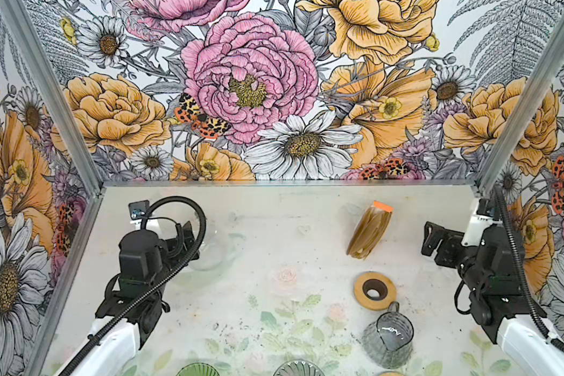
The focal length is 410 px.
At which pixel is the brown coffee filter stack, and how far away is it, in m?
(371, 229), 1.044 m
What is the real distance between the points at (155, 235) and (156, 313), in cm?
12.5
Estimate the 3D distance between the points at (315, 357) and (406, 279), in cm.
31.4
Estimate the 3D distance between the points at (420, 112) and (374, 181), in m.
0.266
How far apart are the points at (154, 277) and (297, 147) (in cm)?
66.8
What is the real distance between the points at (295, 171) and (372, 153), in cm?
23.4
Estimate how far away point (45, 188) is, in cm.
103.2
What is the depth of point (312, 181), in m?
1.301
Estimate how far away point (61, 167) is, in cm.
110.7
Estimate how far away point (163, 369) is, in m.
0.879
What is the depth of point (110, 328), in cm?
55.0
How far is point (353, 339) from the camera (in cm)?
92.6
